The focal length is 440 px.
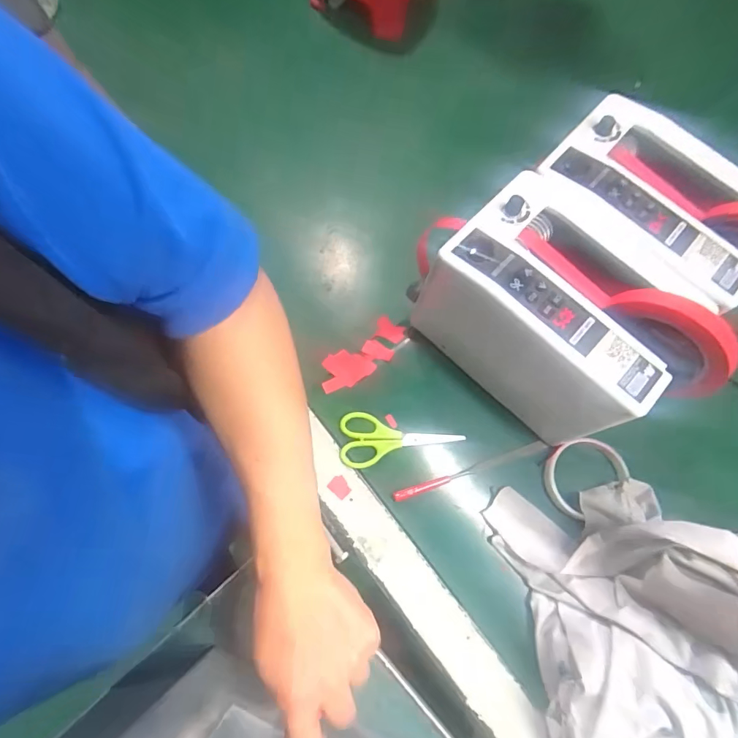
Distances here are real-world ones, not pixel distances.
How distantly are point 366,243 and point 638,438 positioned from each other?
1.171 m

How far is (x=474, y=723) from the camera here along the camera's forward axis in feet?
1.230

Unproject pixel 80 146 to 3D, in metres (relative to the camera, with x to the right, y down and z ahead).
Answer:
(-0.111, -0.085, 0.173)

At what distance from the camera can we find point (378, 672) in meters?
0.391

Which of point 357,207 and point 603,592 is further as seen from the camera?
point 357,207

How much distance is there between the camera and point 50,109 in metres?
0.165

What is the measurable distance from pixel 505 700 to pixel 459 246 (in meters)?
0.404

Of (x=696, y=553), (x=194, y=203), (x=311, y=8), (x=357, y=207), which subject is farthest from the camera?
(x=311, y=8)

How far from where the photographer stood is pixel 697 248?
37.9 cm

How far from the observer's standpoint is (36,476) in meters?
0.197

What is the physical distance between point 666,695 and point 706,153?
0.491 metres

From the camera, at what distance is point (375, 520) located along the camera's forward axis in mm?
426

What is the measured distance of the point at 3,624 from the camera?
17.9 centimetres

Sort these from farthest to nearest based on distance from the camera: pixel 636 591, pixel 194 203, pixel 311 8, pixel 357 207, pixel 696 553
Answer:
1. pixel 311 8
2. pixel 357 207
3. pixel 636 591
4. pixel 696 553
5. pixel 194 203

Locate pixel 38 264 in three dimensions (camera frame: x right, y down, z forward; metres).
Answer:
(-0.134, -0.042, 0.181)

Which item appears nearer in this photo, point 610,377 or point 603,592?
point 610,377

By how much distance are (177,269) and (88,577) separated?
0.171m

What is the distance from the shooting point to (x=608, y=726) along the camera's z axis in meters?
0.319

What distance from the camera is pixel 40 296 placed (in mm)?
188

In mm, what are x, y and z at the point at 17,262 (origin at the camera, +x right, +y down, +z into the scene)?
(-138, -42, 175)

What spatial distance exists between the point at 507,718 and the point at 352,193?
1.536m

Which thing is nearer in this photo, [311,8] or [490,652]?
[490,652]

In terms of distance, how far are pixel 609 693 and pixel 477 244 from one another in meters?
0.377
